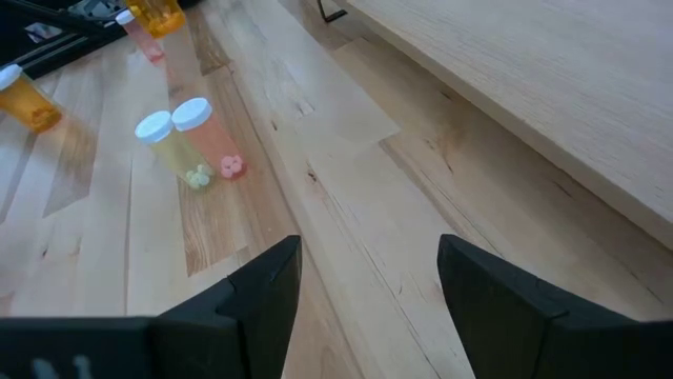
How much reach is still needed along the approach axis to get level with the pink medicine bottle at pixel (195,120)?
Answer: In the pointing direction, the distance still to close between the jaws and the pink medicine bottle at pixel (195,120) is 12.9 centimetres.
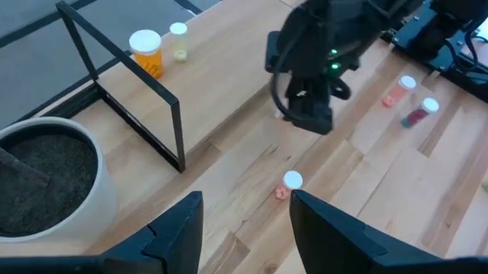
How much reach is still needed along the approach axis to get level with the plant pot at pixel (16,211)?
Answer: In the pointing direction, the distance still to close between the jaws and the plant pot at pixel (16,211) is 14.1 centimetres.
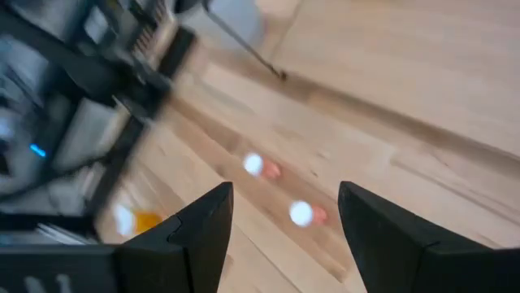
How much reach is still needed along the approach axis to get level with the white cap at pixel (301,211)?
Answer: In the pointing direction, the distance still to close between the jaws and the white cap at pixel (301,211) is 16.3 centimetres.
